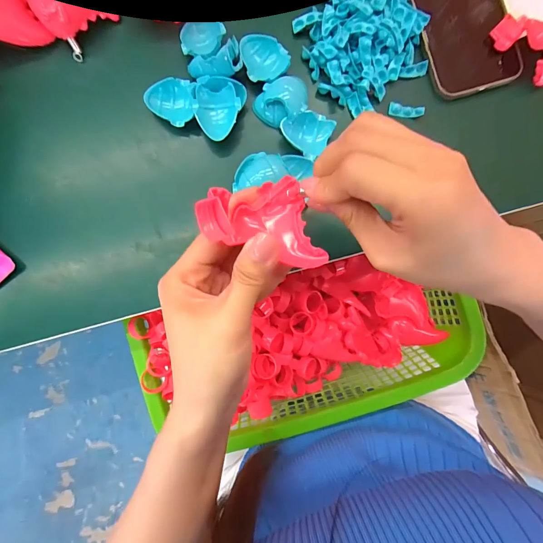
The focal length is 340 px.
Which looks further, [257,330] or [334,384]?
[334,384]

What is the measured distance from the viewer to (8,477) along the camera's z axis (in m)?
1.020

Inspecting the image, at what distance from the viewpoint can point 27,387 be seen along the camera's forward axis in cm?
102.8

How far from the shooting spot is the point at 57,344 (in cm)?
103.1

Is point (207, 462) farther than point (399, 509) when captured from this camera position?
Yes

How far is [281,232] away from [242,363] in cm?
8.2

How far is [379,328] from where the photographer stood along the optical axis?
39.3 centimetres

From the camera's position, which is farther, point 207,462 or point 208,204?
point 207,462

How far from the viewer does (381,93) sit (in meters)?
0.296

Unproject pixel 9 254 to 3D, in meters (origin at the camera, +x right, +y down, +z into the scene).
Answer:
(-0.223, -0.014, 0.285)

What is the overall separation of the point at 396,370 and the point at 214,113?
319 millimetres

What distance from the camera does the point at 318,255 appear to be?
0.202 metres

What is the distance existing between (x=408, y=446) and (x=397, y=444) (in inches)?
0.43

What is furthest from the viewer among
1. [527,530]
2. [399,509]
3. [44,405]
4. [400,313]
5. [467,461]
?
[44,405]

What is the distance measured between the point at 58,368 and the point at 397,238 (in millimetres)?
1137

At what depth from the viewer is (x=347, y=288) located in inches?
14.92

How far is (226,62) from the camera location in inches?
10.62

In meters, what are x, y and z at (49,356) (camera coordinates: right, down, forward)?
(-0.684, 0.262, 1.033)

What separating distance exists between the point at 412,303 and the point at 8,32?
0.458 meters

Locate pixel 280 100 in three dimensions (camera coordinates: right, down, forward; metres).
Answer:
(0.007, -0.140, 0.274)

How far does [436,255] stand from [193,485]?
20.5 centimetres

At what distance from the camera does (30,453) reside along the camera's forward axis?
1015 millimetres

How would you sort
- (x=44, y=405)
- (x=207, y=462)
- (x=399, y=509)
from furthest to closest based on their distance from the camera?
1. (x=44, y=405)
2. (x=207, y=462)
3. (x=399, y=509)
